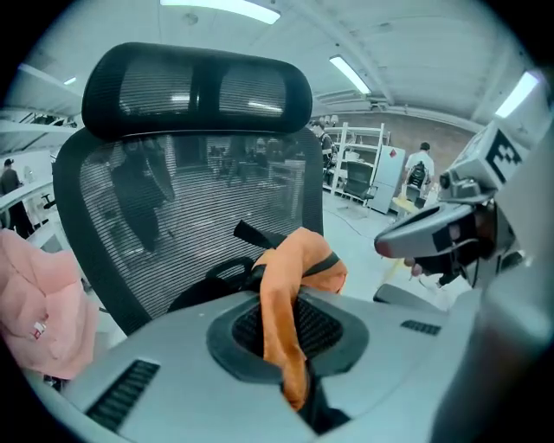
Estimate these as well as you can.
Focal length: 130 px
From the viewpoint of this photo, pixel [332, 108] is 10.2 ft away.
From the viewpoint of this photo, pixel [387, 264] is 4.3 ft away.
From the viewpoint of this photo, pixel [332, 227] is 6.7 ft away.
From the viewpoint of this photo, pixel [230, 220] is 0.8 ft away.
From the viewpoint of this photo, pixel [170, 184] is 0.5 ft away.
